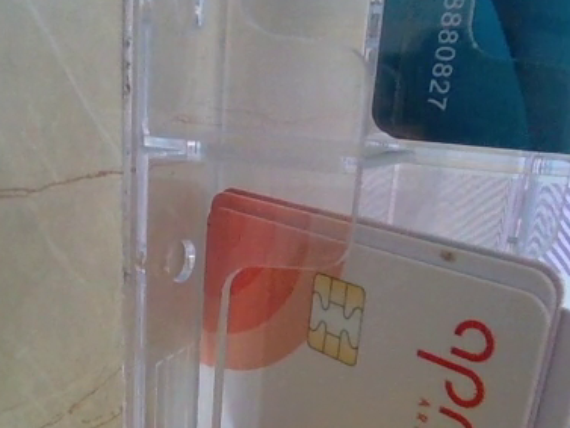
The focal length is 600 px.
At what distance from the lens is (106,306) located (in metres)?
0.081

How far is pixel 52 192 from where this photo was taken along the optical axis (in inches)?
2.73

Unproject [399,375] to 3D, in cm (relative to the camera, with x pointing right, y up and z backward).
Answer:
(1.4, -1.9, -7.1)

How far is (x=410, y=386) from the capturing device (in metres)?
0.070

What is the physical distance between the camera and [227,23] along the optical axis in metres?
0.083

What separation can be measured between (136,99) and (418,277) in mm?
42

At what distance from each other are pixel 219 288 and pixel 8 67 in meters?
0.039

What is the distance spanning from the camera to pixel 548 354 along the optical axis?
63 millimetres

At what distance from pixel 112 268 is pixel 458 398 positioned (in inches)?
1.88

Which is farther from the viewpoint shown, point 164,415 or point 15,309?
point 164,415

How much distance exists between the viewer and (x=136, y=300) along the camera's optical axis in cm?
8.5

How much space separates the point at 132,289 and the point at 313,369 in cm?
2.9

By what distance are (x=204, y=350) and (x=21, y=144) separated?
3.9cm

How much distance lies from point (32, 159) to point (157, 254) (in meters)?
0.023

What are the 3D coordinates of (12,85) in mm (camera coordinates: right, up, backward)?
(-29, 14, -62)

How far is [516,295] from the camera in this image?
64mm

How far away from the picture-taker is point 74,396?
0.253ft

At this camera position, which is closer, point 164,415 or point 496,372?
point 496,372

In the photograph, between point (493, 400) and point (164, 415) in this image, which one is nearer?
point (493, 400)

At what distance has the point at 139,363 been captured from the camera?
86mm

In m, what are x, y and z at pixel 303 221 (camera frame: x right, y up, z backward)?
(0.002, -0.001, -0.077)
